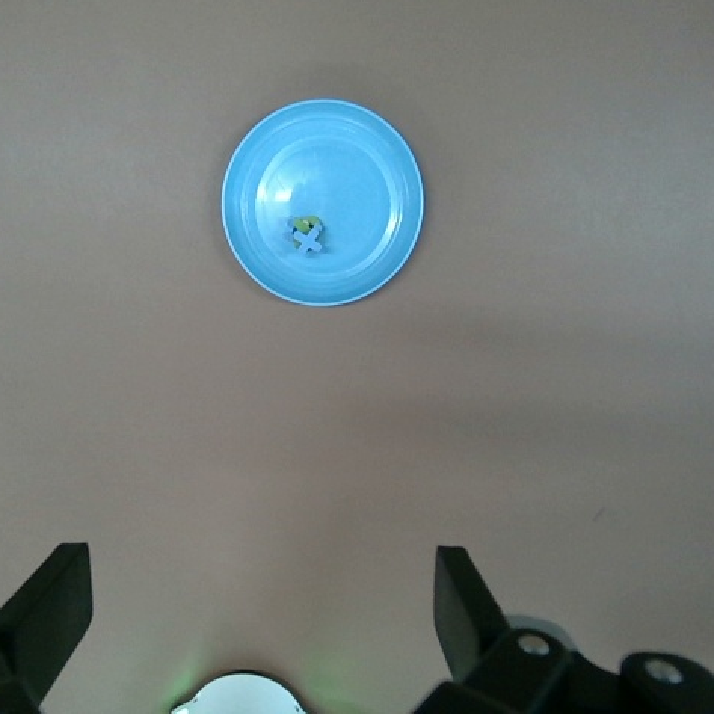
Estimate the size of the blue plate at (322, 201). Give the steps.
Actual size: about 20.0 cm
Edge pixels: (323, 100), (323, 305)
Size in the image = 305 - 100 = 205 px
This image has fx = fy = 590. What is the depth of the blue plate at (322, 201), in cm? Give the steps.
Distance = focal length * actual size / size in the image = 590 * 20.0 / 205 = 57.6 cm
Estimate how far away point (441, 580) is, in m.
0.14
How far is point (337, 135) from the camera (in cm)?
58.5
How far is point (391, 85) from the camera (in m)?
0.58
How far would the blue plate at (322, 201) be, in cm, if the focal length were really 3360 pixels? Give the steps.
Distance = focal length * actual size / size in the image = 3360 * 20.0 / 205 = 327.8 cm
